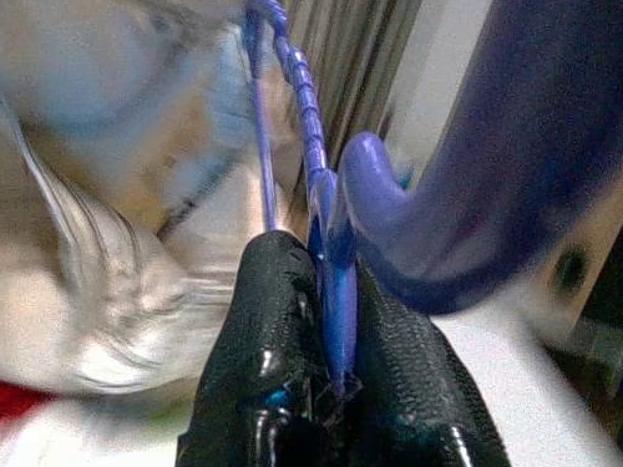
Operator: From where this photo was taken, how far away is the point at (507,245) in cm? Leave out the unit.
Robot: 5.4
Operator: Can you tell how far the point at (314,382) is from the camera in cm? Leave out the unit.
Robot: 6.2
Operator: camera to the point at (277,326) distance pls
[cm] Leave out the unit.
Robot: 6.5
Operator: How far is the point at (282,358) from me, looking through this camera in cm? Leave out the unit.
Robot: 6.2
